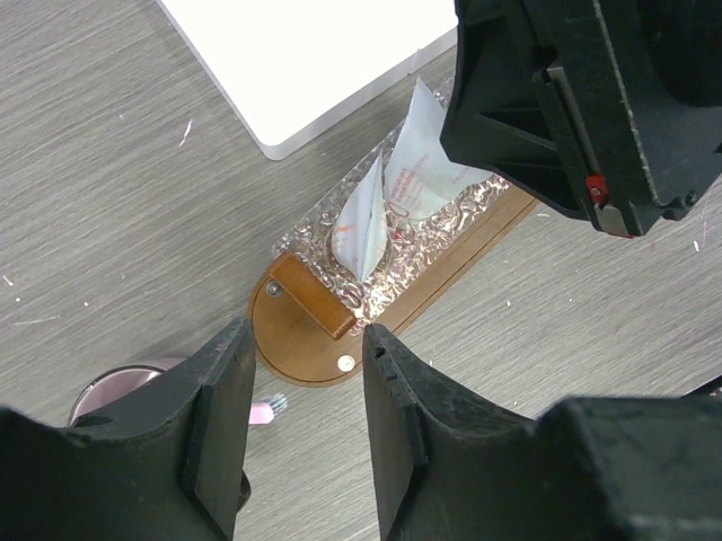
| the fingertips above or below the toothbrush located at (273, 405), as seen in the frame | above |
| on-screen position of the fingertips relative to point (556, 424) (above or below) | above |
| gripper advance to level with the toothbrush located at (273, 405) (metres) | 0.083 |
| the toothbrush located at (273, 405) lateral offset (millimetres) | 29 left |
